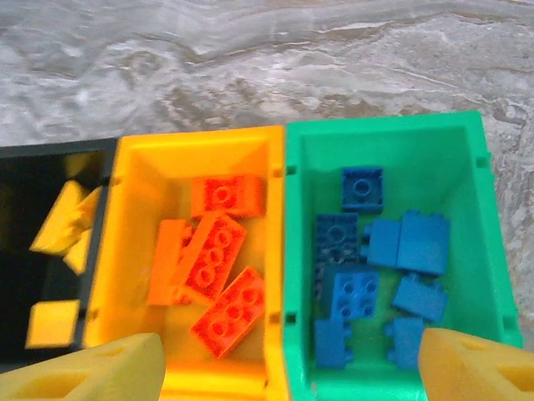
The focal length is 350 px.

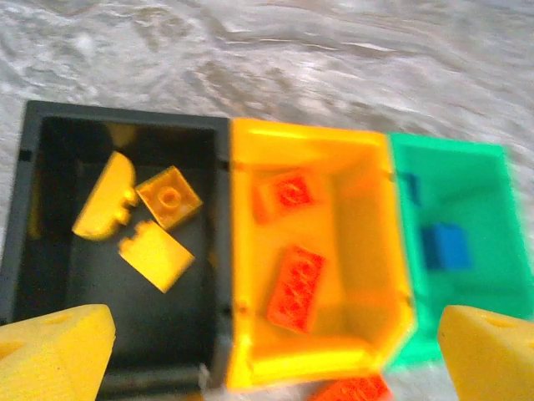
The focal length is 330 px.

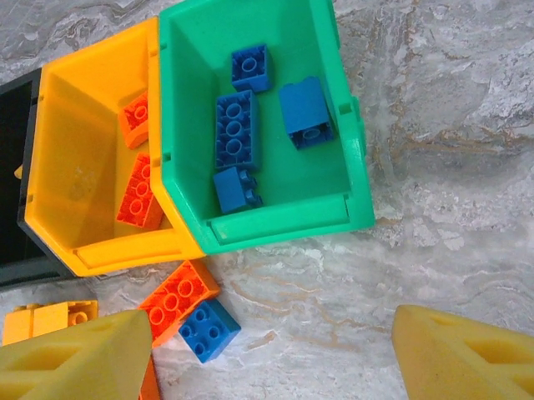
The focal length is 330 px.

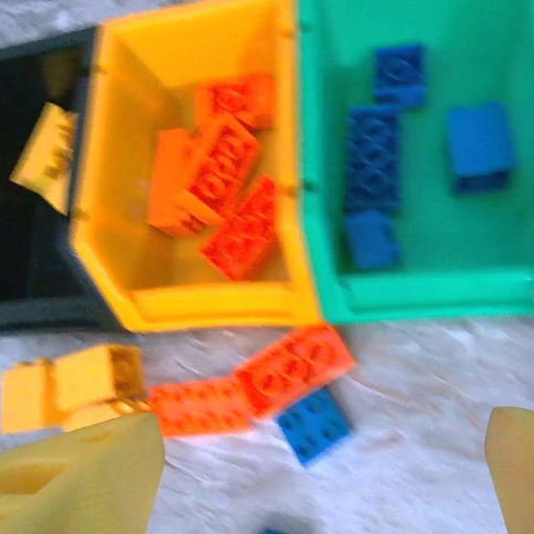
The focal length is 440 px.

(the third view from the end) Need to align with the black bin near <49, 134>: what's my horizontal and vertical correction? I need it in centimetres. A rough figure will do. The move is 14 centimeters to the left and 2 centimeters up.
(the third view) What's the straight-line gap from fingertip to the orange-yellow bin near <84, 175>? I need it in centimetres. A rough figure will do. It measures 26 centimeters.
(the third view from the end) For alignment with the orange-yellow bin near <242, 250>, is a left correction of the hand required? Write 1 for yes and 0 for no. 1
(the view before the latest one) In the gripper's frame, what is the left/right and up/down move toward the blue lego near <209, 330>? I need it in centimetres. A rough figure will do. It needs 4 centimeters to the left and 11 centimeters down.
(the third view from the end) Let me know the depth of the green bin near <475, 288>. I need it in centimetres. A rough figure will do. The green bin near <475, 288> sits about 30 centimeters away.
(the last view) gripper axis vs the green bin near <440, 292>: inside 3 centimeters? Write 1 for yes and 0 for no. 0
